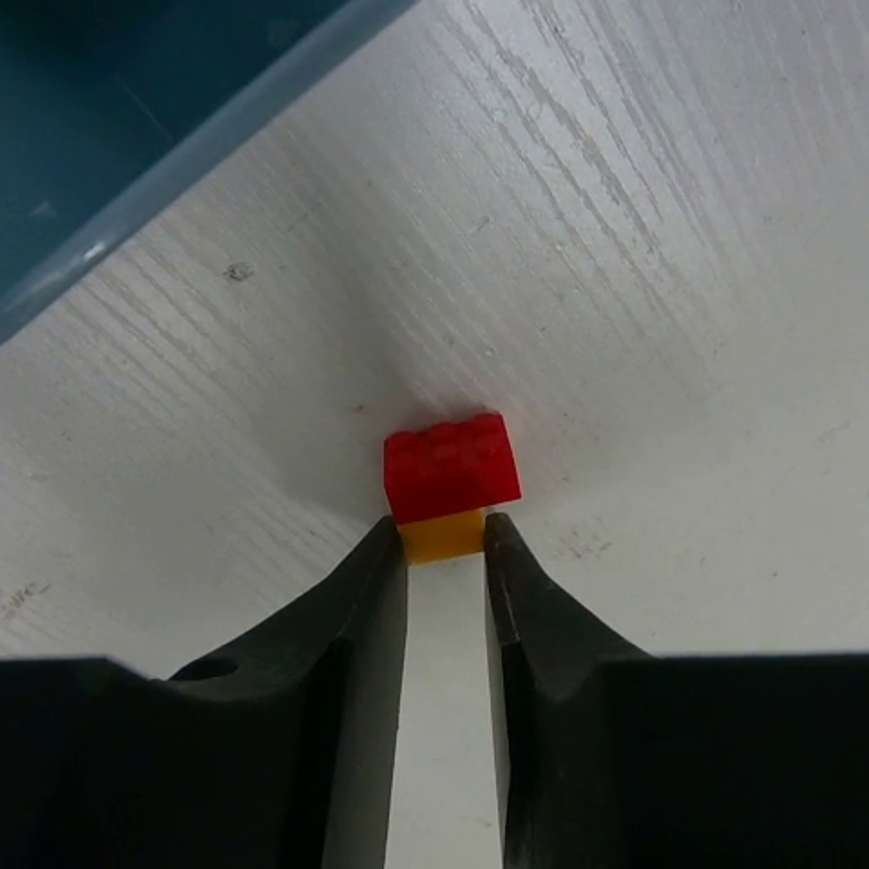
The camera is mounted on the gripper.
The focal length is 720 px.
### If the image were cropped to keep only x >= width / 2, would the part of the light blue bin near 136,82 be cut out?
Yes.

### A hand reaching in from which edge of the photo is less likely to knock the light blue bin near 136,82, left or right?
Right.

